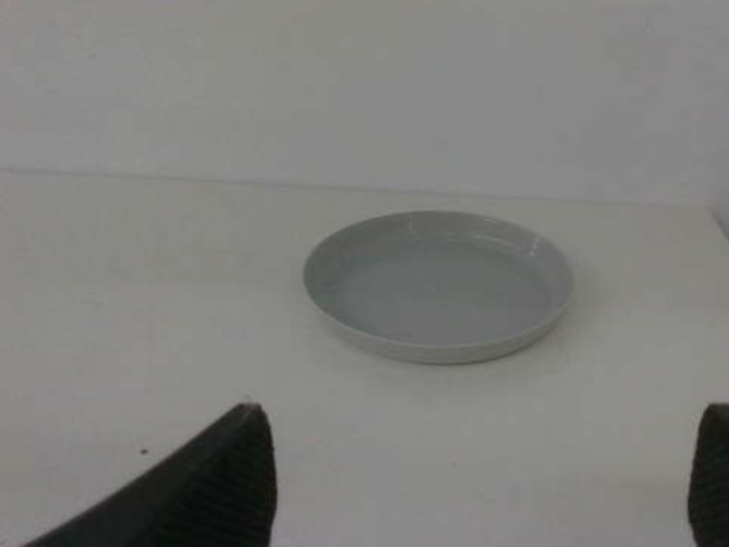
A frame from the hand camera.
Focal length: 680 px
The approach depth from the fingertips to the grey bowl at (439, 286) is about 13.6 inches.
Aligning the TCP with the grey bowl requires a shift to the left.
